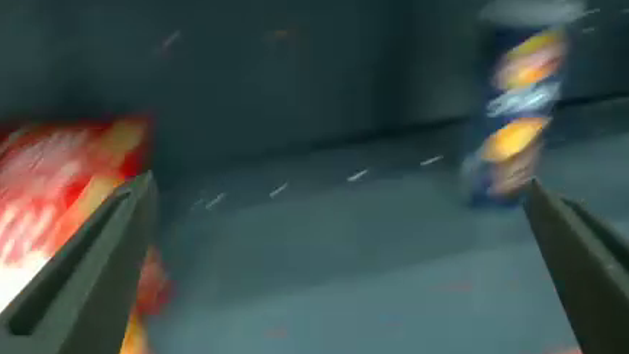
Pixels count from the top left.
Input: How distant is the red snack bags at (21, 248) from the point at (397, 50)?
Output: 0.404 m
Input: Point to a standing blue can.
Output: (516, 96)
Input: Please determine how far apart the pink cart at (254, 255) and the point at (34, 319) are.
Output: This photo doesn't show any pink cart.
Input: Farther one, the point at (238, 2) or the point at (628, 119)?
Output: the point at (628, 119)
